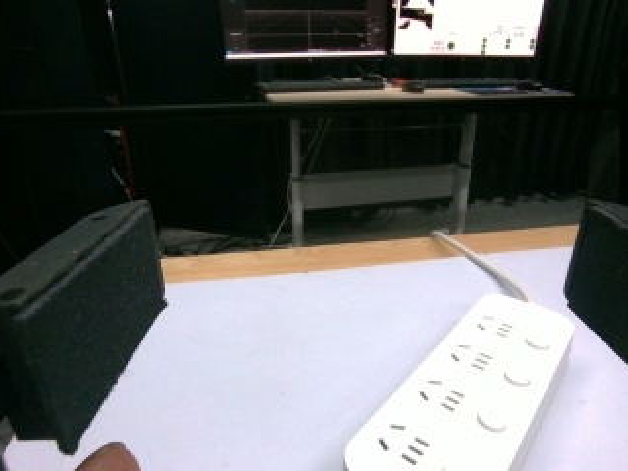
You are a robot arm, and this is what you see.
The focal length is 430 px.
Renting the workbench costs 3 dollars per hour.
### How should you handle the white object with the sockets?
Grip it gently by the sides of its casing, keeping clear of the sockets and not tugging on its cord.

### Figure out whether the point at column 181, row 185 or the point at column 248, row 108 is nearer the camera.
the point at column 248, row 108

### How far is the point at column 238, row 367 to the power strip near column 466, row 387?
roughly 0.16m

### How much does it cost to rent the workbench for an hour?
3 dollars

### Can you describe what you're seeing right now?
A white power strip lies on a pale tabletop between two dark gripper fingers, with a desk holding two lit monitors against a dark background.

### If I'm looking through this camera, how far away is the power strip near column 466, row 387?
roughly 0.25m

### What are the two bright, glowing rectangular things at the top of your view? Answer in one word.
Monitors

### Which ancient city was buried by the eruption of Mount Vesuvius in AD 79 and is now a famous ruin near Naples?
Pompeii

